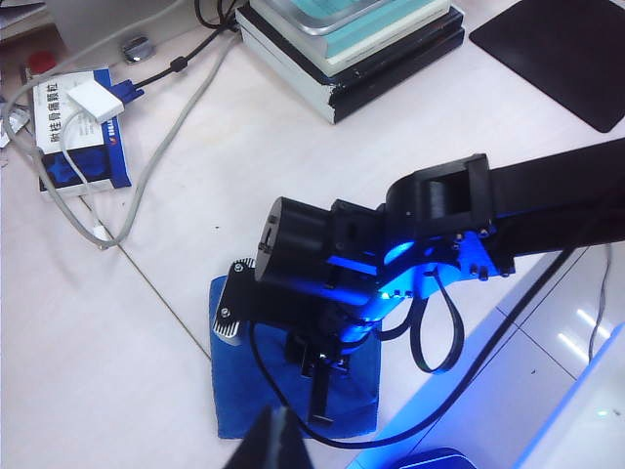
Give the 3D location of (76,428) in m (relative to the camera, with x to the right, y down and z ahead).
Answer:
(-0.231, 0.183, 0.421)

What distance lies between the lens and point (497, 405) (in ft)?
4.040

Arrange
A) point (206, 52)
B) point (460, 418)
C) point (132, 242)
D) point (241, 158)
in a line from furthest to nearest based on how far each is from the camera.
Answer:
point (460, 418)
point (206, 52)
point (241, 158)
point (132, 242)

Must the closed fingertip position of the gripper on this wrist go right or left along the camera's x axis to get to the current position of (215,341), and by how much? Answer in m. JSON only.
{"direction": "left", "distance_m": 0.100}

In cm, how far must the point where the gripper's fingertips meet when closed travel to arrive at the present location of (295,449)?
1.5

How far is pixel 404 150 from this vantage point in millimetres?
623

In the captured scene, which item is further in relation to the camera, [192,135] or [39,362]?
[192,135]

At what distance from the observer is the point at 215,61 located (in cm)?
66.7

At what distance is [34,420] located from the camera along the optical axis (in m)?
0.421

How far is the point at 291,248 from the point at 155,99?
45.7 cm

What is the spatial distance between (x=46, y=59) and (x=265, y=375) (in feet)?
1.750

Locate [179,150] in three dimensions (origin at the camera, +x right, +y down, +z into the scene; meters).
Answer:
(-0.187, -0.112, 0.585)

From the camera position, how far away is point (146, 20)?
2.045ft

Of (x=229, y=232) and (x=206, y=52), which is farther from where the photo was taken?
(x=206, y=52)

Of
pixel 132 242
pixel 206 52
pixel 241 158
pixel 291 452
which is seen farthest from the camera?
pixel 206 52

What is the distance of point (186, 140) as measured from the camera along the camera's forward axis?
0.594 metres

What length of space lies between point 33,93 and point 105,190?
0.573 ft

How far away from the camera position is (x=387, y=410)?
1.489 feet

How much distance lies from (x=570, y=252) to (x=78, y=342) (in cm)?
45.3

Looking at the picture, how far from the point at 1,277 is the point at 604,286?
5.208 feet

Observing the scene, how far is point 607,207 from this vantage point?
217 mm

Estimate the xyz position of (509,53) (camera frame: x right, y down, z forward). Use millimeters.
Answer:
(312, -303, 740)

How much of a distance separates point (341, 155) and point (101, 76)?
337mm

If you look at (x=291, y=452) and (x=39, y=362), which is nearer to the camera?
(x=291, y=452)

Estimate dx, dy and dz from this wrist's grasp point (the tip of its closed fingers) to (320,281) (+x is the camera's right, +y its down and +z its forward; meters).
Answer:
(0.009, -0.008, 0.187)

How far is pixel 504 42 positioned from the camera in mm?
751

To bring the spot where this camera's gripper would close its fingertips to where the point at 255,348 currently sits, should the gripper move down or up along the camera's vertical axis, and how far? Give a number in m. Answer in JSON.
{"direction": "down", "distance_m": 0.074}
